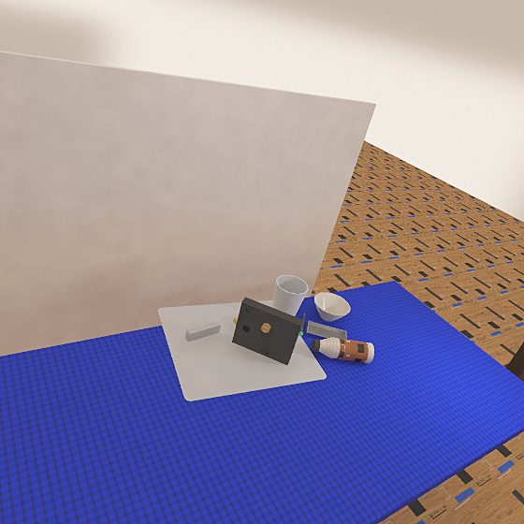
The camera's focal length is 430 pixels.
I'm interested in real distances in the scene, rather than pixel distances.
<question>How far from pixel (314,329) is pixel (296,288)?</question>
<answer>12 centimetres</answer>
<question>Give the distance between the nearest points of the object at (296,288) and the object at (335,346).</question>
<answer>9 centimetres</answer>
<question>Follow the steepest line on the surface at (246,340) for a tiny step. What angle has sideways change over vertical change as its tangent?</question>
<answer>0°</answer>
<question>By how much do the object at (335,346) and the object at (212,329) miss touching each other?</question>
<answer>23 centimetres</answer>
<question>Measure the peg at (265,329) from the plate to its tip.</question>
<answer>1 centimetre</answer>
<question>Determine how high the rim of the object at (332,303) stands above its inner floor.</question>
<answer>5 centimetres</answer>
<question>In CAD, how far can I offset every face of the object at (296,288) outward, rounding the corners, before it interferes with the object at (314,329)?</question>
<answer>4 centimetres</answer>
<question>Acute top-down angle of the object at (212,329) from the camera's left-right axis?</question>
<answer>37°</answer>
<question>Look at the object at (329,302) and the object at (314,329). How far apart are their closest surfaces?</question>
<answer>2 centimetres</answer>
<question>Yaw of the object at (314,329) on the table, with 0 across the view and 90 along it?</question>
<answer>9°</answer>
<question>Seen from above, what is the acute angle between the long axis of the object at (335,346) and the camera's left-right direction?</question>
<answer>2°</answer>
